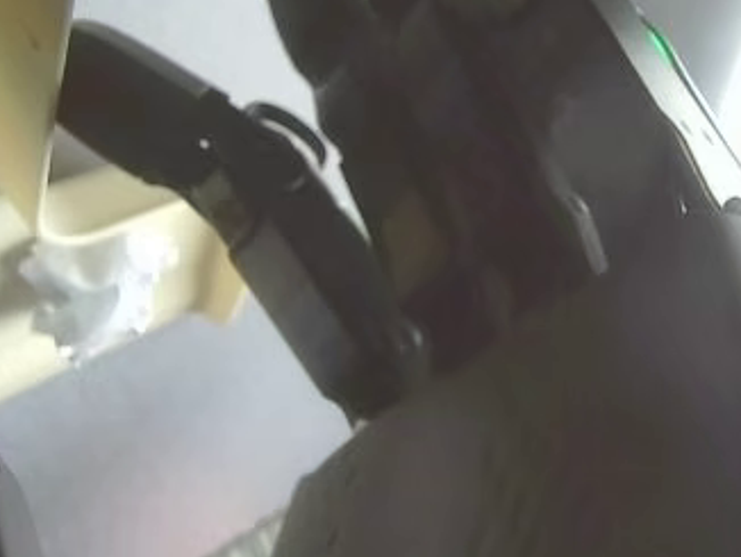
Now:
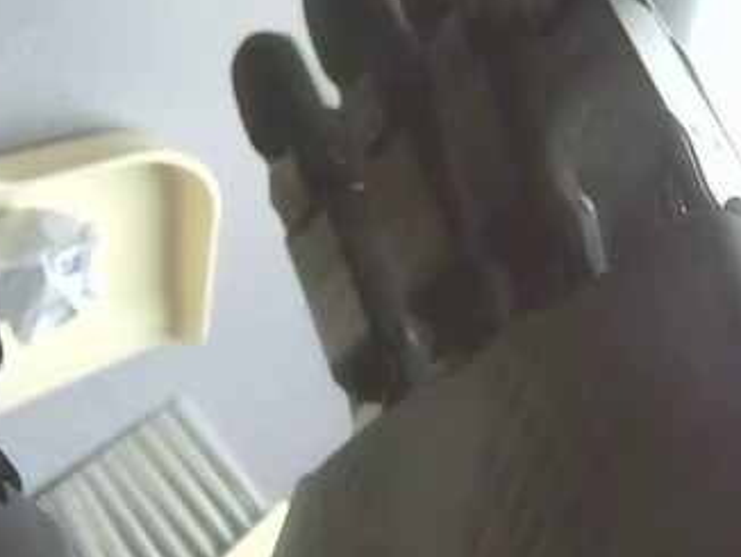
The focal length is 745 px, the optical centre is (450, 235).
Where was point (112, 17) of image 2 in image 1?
[164, 1]
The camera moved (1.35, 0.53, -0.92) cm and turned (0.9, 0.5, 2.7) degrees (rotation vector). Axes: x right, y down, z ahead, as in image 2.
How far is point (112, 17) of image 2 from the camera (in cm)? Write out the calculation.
In image 1: (164, 1)
Lens distortion: small
Without the rotation = (164, 1) rotated by (-0.9, -0.5, -2.7) degrees = (147, 27)
Shift in x = 147 − 112 = 35 px
Pixels from centre = 147 − 450 = -303 px
Depth = (focal length × move right − pixels from centre × move ahead) / shift = (745 × 1.35 − (-303) × (-0.92)) / 35 = (1005.75 − 278.76) / 35 = 726.99 / 35 = 20.8 cm
